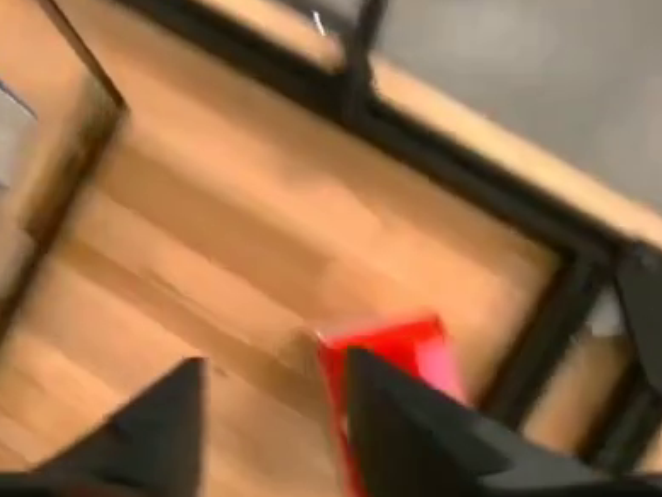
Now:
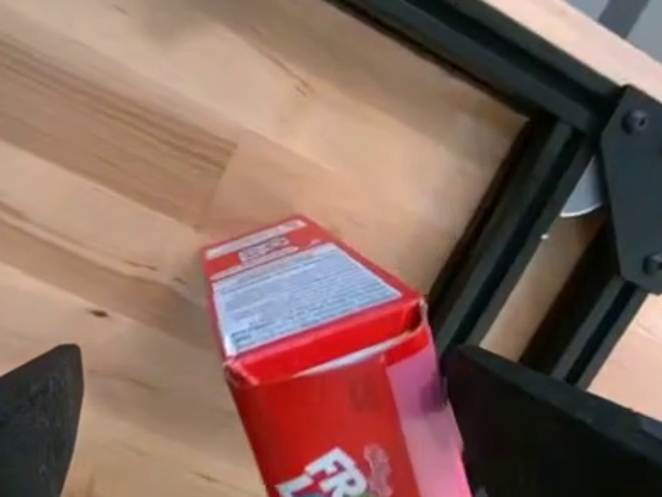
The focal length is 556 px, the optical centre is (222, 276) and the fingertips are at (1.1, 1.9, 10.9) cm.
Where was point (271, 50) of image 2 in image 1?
[366, 199]
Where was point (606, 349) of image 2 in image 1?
[646, 449]
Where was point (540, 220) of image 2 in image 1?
[573, 335]
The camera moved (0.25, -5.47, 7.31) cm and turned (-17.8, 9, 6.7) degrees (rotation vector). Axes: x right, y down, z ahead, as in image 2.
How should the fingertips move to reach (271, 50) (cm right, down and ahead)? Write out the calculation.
Same point in image 1: (366, 199)
Lens distortion: small
Without the rotation = (366, 199) rotated by (17.8, -9, -6.7) degrees = (264, 1)
Disparity in y = 1 - 50 = -49 px
Pixels from centre = 1 - 276 = -275 px
Depth = (focal length * move down - pixels from centre * move ahead) / disparity = (556 * (-5.47) - (-275) * 7.31) / (-49) = (-3041.32 - (-2010.25)) / (-49) = -1031.07 / (-49) = 21.0 cm
Right of the camera = (x - centre x) * depth / focal length = (271 - 222) * 21.0 / 556 = 1.9 cm
Down from the camera = (y - centre y) * depth / focal length = (50 - 276) * 21.0 / 556 = -8.5 cm
From the fingertips = (right, down, depth) - fingertips = (1.9, -8.5, 21.0) - (1.1, 1.9, 10.9) = (0.8, -10.4, 10.1) cm
Would the fingertips close on that exact spot? no
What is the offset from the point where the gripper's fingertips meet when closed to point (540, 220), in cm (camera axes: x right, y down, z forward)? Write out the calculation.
Same point in image 1: (573, 335)
Lens distortion: small
Without the rotation = (573, 335) rotated by (17.8, -9, -6.7) degrees = (462, 128)
Disparity in y = 128 - 220 = -92 px
Pixels from centre = 128 - 276 = -148 px
Depth = (focal length * move down - pixels from centre * move ahead) / disparity = (556 * (-5.47) - (-148) * 7.31) / (-92) = (-3041.32 - (-1081.88)) / (-92) = -1959.44 / (-92) = 21.3 cm
Right of the camera = (x - centre x) * depth / focal length = (540 - 222) * 21.3 / 556 = 12.2 cm
Down from the camera = (y - centre y) * depth / focal length = (220 - 276) * 21.3 / 556 = -2.1 cm
From the fingertips = (right, down, depth) - fingertips = (12.2, -2.1, 21.3) - (1.1, 1.9, 10.9) = (11.1, -4.0, 10.4) cm
Would the fingertips close on that exact spot? no
